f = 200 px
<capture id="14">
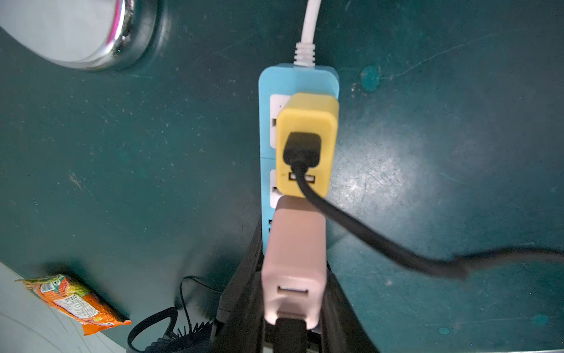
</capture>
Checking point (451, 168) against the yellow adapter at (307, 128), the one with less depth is the yellow adapter at (307, 128).
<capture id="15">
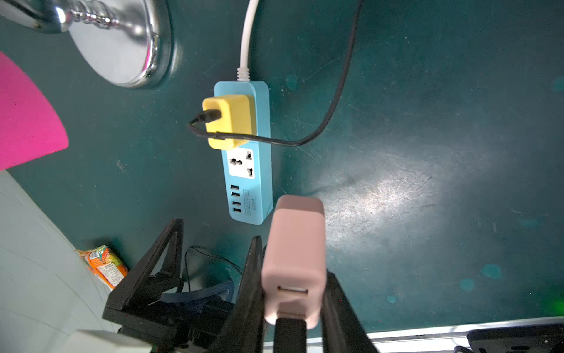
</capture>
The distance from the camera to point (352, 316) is 6.0 cm.
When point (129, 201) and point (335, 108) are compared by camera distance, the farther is point (129, 201).
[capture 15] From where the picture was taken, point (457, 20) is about 15.5 cm away.
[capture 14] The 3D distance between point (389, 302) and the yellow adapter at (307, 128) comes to 24.7 cm.
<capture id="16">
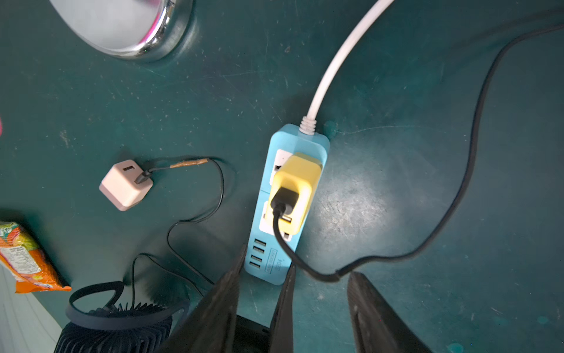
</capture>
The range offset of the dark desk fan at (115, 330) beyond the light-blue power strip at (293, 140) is 8.6 cm.
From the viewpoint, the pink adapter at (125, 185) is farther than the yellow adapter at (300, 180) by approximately 10.3 cm.
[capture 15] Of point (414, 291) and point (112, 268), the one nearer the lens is point (414, 291).
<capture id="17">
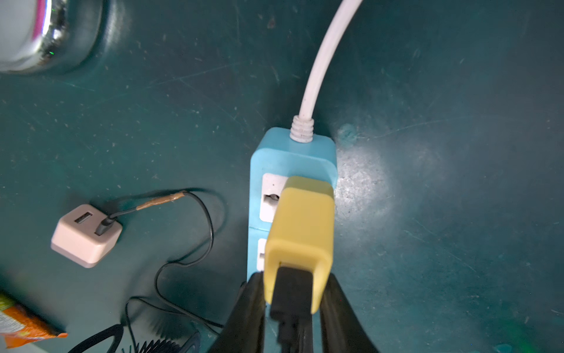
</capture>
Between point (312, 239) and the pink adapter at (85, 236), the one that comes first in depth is point (312, 239).
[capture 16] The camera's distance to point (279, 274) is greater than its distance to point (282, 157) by 3.8 cm.
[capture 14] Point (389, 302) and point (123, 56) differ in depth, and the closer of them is point (123, 56).
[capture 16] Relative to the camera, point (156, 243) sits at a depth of 29.6 cm.
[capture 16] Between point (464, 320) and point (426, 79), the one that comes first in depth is point (426, 79).
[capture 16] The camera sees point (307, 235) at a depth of 22.8 cm.
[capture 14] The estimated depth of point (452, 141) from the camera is 14.4 cm.
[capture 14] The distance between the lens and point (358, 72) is 13.7 cm.
